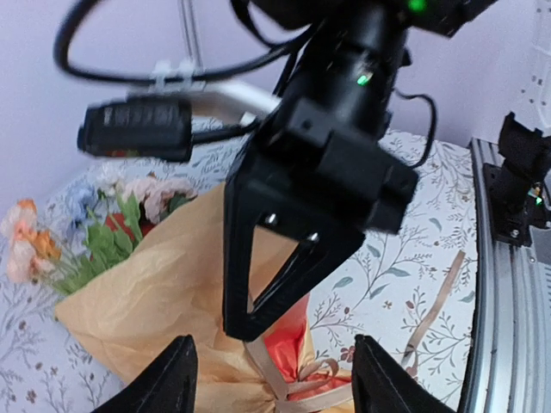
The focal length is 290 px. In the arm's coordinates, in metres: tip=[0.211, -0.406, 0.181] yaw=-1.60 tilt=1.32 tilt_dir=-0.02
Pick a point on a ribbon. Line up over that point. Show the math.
Ribbon: at (292, 388)
Spot straight below the gripper: below the picture
Gap right in the picture ≈ 0.008 m
Gap up in the picture ≈ 0.017 m
Picture right, in the arm's axes = (cos(yaw), sin(yaw)) = (cos(-1.60), sin(-1.60)) = (-0.029, -1.000)
Picture up, in the arm's axes = (-sin(yaw), cos(yaw)) = (1.000, -0.029)
Move = gap right × picture right + gap up × picture up = 0.008 × (-0.029, -1.000) + 0.017 × (1.000, -0.029) = (0.017, -0.008) m
Goal = tip + move = (0.211, -0.406) + (0.017, -0.008) = (0.228, -0.414) m
Length of the move = √(0.017² + (-0.008)²) = 0.019 m
Already lined up (within 0.02 m)? 0.019 < 0.02, so yes
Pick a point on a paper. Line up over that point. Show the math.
Paper: at (164, 284)
Spot straight below the gripper: below the picture
Gap right in the picture ≈ -0.097 m
Gap up in the picture ≈ 0.093 m
Picture right, in the arm's axes = (cos(yaw), sin(yaw)) = (cos(-1.60), sin(-1.60)) = (-0.029, -1.000)
Picture up, in the arm's axes = (-sin(yaw), cos(yaw)) = (1.000, -0.029)
Move = gap right × picture right + gap up × picture up = -0.097 × (-0.029, -1.000) + 0.093 × (1.000, -0.029) = (0.096, 0.094) m
Goal = tip + move = (0.211, -0.406) + (0.096, 0.094) = (0.307, -0.312) m
Length of the move = √(0.096² + 0.094²) = 0.134 m
Already lined up (within 0.02 m)? 0.134 ≥ 0.02, so no
